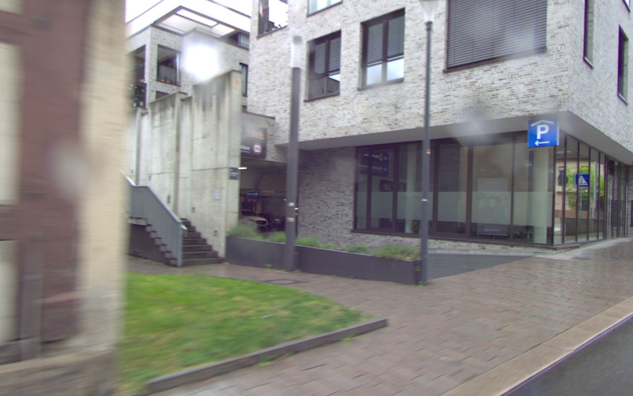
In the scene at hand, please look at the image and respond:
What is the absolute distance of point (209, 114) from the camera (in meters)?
12.9

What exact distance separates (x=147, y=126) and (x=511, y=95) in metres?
12.8

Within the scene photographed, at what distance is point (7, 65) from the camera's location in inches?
103

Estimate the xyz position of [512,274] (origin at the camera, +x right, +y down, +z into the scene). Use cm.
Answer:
(390, 148, 886)

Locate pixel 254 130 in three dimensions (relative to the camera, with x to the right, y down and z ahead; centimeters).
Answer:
(-253, -264, 1768)

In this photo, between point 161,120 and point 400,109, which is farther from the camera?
point 161,120

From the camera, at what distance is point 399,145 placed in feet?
55.4

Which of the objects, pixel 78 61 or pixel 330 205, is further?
pixel 330 205

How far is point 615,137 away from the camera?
1480 cm

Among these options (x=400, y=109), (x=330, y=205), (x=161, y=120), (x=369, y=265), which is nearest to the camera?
(x=369, y=265)

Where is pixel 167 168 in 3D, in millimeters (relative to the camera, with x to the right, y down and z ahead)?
(-5181, -1001, 14956)

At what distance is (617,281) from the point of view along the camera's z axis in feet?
28.4

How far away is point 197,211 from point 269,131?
6186mm

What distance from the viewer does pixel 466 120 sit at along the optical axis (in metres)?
12.9

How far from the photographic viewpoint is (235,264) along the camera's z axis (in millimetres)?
11223

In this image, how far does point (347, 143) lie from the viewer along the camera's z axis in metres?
18.2

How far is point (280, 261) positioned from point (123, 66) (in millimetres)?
7497

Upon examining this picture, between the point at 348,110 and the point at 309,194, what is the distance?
17.4ft

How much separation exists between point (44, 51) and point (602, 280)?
971 cm

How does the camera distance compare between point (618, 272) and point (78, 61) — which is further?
point (618, 272)

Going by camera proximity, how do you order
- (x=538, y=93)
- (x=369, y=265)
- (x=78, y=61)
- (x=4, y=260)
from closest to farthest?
1. (x=4, y=260)
2. (x=78, y=61)
3. (x=369, y=265)
4. (x=538, y=93)

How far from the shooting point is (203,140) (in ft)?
43.1

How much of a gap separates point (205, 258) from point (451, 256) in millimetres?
6854
